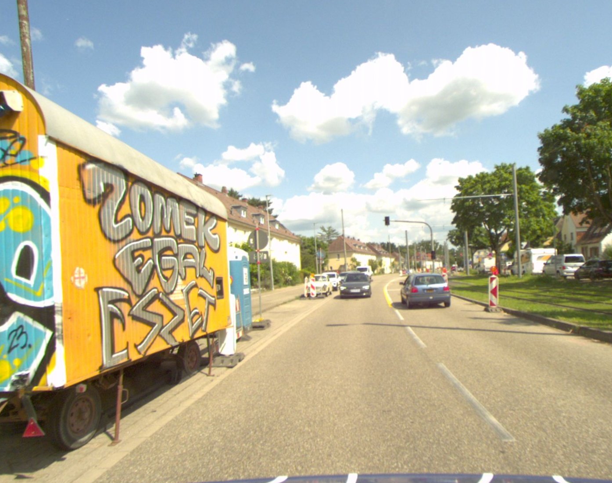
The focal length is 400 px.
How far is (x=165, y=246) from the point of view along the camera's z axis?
492cm

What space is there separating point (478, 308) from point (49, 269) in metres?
15.1

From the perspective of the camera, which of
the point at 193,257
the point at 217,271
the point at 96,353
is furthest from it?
the point at 217,271

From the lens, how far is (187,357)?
239 inches

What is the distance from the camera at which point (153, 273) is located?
4.55 metres

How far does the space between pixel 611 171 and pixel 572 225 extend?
3826 centimetres

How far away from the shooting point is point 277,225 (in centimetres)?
5203

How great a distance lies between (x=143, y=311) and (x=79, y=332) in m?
0.97

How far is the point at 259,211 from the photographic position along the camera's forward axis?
171 feet

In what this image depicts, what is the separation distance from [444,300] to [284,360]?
7.90 meters

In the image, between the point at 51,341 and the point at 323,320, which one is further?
the point at 323,320

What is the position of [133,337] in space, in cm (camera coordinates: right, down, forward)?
(-167, 96, 413)

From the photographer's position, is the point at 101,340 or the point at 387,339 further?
the point at 387,339

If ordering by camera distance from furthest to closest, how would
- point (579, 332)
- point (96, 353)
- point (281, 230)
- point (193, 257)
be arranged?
point (281, 230), point (579, 332), point (193, 257), point (96, 353)

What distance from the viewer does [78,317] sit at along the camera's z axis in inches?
133

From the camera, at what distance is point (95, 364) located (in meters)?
3.50

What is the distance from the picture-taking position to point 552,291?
68.3ft

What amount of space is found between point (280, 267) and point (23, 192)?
123 ft

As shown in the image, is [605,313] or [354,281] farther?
[354,281]

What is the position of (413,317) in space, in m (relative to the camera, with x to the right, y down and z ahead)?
(3.91, 2.68, 13.62)

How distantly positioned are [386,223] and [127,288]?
97.7 ft

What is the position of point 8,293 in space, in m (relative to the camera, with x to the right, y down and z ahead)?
(-2.02, 0.38, 3.03)

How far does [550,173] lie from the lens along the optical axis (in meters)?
21.8
